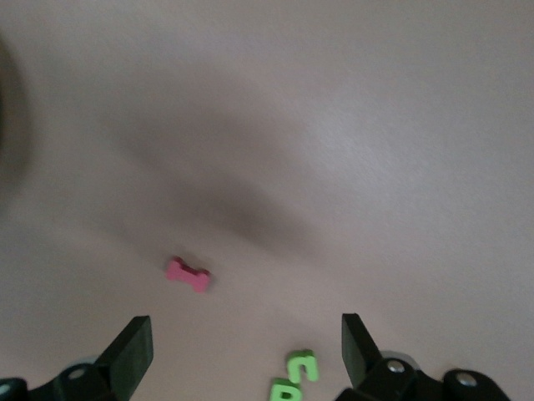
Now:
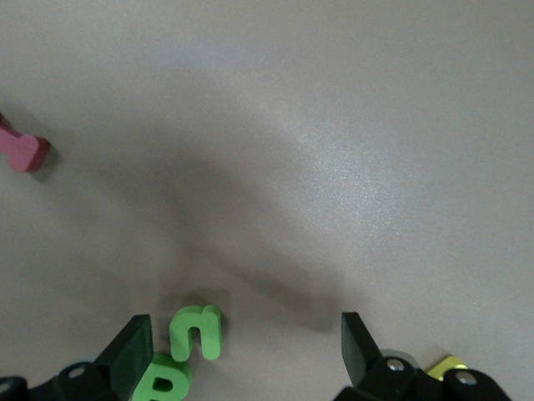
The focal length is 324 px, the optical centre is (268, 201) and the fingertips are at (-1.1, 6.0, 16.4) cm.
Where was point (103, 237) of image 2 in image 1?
[240, 318]
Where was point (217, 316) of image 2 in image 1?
[314, 357]
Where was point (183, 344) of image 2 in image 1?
[296, 373]
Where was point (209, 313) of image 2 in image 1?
[309, 356]
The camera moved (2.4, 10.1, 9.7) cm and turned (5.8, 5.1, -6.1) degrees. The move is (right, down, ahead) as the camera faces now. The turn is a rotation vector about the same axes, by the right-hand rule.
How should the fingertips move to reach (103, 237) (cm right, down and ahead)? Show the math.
Match in image 1: (240, 318)
Lens distortion: small
Corrected for the turn = (240, 318) rotated by (-5.8, -5.1, 6.1) degrees = (194, 353)
Disparity in y = 353 - 237 = 116 px
Pixels from centre = 353 - 201 = 152 px
Depth = (focal length · move down - pixels from centre · move ahead) / disparity = (324 · 10.1 - 152 · 9.7) / 116 = (3272.4 - 1474.4) / 116 = 1798 / 116 = 15.5 cm
Right of the camera = (x - centre x) · depth / focal length = (103 - 268) · 15.5 / 324 = -7.9 cm
Down from the camera = (y - centre y) · depth / focal length = (237 - 201) · 15.5 / 324 = 1.7 cm
Offset = (right, down, depth) - fingertips = (-7.9, 1.7, 15.5) - (-1.1, 6.0, 16.4) = (-6.8, -4.3, -0.9) cm
Between the fingers? no
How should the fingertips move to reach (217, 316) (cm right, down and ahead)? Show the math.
Match in image 1: (314, 357)
Lens distortion: small
Corrected for the turn = (314, 357) rotated by (-5.8, -5.1, 6.1) degrees = (267, 401)
Disparity in y = 401 - 316 = 85 px
Pixels from centre = 401 - 201 = 200 px
Depth = (focal length · move down - pixels from centre · move ahead) / disparity = (324 · 10.1 - 200 · 9.7) / 85 = (3272.4 - 1940) / 85 = 1332.4 / 85 = 15.7 cm
Right of the camera = (x - centre x) · depth / focal length = (217 - 268) · 15.7 / 324 = -2.5 cm
Down from the camera = (y - centre y) · depth / focal length = (316 - 201) · 15.7 / 324 = 5.6 cm
Offset = (right, down, depth) - fingertips = (-2.5, 5.6, 15.7) - (-1.1, 6.0, 16.4) = (-1.4, -0.4, -0.7) cm
Between the fingers? yes
